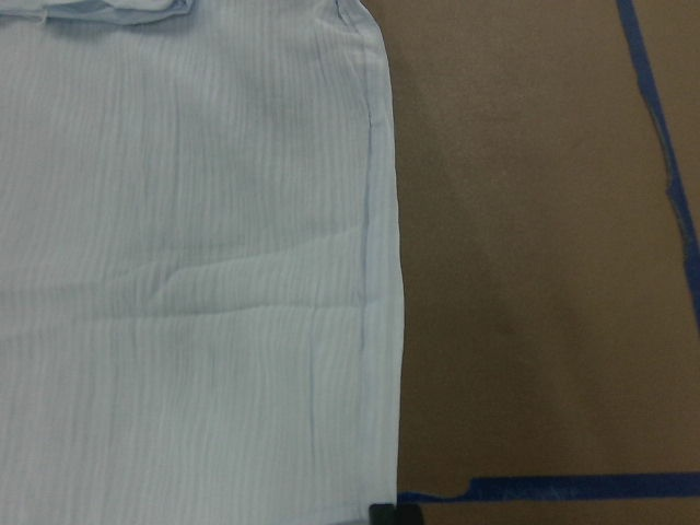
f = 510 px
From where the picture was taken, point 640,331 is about 24.1 cm away.
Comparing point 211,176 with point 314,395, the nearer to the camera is point 314,395.
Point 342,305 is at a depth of 25.5 cm.
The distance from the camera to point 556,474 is 22.4 cm.
